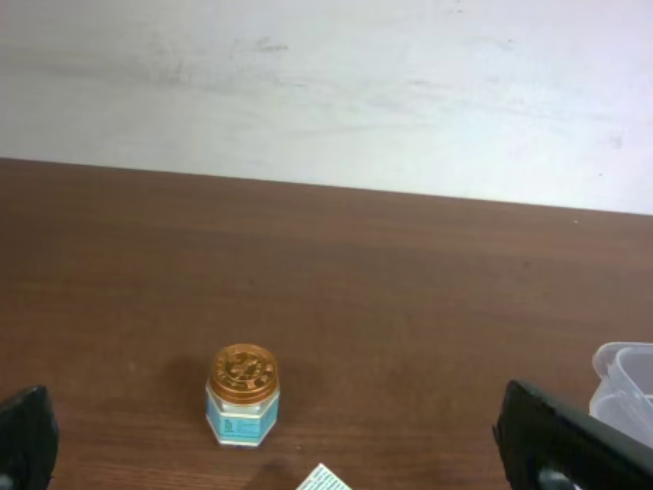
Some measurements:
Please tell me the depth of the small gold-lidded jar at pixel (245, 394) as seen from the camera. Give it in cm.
24.9 centimetres
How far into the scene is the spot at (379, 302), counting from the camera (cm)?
42.6 centimetres
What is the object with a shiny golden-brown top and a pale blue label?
It is a small jar with a screw-on lid.
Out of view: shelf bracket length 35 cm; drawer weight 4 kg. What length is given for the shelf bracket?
The shelf bracket's length is given as 35 cm.
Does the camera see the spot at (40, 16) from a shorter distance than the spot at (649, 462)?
No
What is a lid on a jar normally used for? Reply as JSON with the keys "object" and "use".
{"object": "lid", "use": "closing a jar to keep its contents in"}
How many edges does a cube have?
A cube has 12 edges.
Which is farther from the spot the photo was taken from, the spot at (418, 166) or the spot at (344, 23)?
The spot at (418, 166)
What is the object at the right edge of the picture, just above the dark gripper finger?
It is a clear plastic container, only partly in view.
